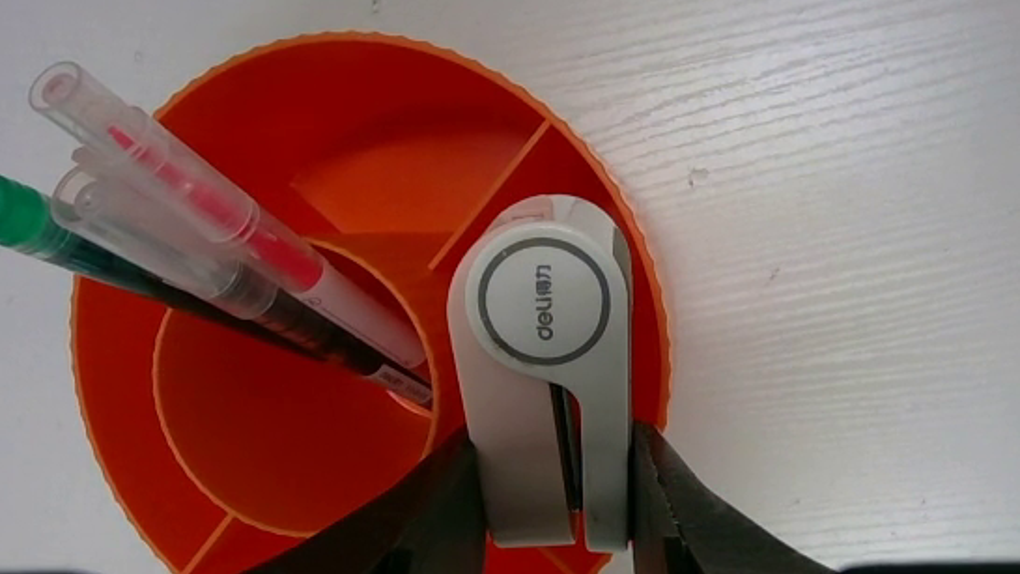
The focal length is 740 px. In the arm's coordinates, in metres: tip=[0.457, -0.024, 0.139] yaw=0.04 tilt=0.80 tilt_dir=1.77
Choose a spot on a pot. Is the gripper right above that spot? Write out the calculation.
Pot: at (266, 68)
Going straight down, the gripper lands at: (560, 439)
Offset right in the picture ~ -0.070 m
Offset up in the picture ~ 0.081 m
Picture right, in the arm's axes = (cos(yaw), sin(yaw)) = (cos(0.04), sin(0.04)) = (0.999, 0.040)
Picture up, in the arm's axes = (-sin(yaw), cos(yaw)) = (-0.040, 0.999)
Move = offset right * picture right + offset up * picture up = -0.070 * (0.999, 0.040) + 0.081 * (-0.040, 0.999) = (-0.073, 0.078) m
Target = tip + move = (0.457, -0.024) + (-0.073, 0.078) = (0.384, 0.054) m
Distance to move = sqrt((-0.073)**2 + 0.078**2) = 0.107 m
Lined up (within 0.02 m)? 0.107 >= 0.02, so no
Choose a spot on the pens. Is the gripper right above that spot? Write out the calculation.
Pens: at (191, 236)
Going straight down, the gripper lands at: (560, 439)
Offset right in the picture ~ -0.051 m
Offset up in the picture ~ 0.039 m
Picture right, in the arm's axes = (cos(yaw), sin(yaw)) = (cos(0.04), sin(0.04)) = (0.999, 0.040)
Picture up, in the arm's axes = (-sin(yaw), cos(yaw)) = (-0.040, 0.999)
Move = offset right * picture right + offset up * picture up = -0.051 * (0.999, 0.040) + 0.039 * (-0.040, 0.999) = (-0.053, 0.037) m
Target = tip + move = (0.457, -0.024) + (-0.053, 0.037) = (0.404, 0.013) m
Distance to move = sqrt((-0.053)**2 + 0.037**2) = 0.065 m
Lined up (within 0.02 m)? 0.065 >= 0.02, so no
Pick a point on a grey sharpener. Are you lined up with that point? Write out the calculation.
Grey sharpener: at (542, 311)
Going straight down, the gripper lands at: (560, 439)
Offset right in the picture ~ 0.004 m
Offset up in the picture ~ 0.027 m
Picture right, in the arm's axes = (cos(yaw), sin(yaw)) = (cos(0.04), sin(0.04)) = (0.999, 0.040)
Picture up, in the arm's axes = (-sin(yaw), cos(yaw)) = (-0.040, 0.999)
Move = offset right * picture right + offset up * picture up = 0.004 * (0.999, 0.040) + 0.027 * (-0.040, 0.999) = (0.003, 0.027) m
Target = tip + move = (0.457, -0.024) + (0.003, 0.027) = (0.460, 0.003) m
Distance to move = sqrt(0.003**2 + 0.027**2) = 0.027 m
Lined up (within 0.02 m)? 0.027 >= 0.02, so no
